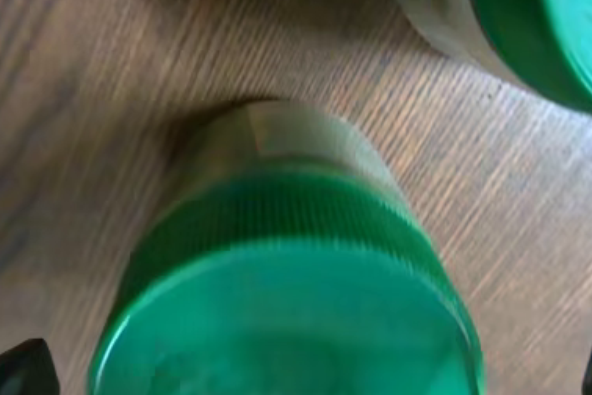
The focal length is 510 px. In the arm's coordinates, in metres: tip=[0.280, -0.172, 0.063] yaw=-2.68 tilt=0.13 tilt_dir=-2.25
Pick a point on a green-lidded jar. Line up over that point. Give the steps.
Green-lidded jar: at (290, 347)
Going straight down, the gripper lands at: (324, 366)
Offset right in the image ≈ -0.006 m
Offset up in the image ≈ 0.014 m
Image right, in the arm's axes = (cos(yaw), sin(yaw)) = (cos(-2.68), sin(-2.68)) = (-0.895, -0.445)
Image up, in the arm's axes = (-sin(yaw), cos(yaw)) = (0.445, -0.895)
Move = offset right × image right + offset up × image up = -0.006 × (-0.895, -0.445) + 0.014 × (0.445, -0.895) = (0.012, -0.010) m
Target = tip + move = (0.280, -0.172) + (0.012, -0.010) = (0.292, -0.182) m
Length of the move = √(0.012² + (-0.010)²) = 0.016 m
Lined up before moving (within 0.02 m)? 0.016 < 0.02, so yes
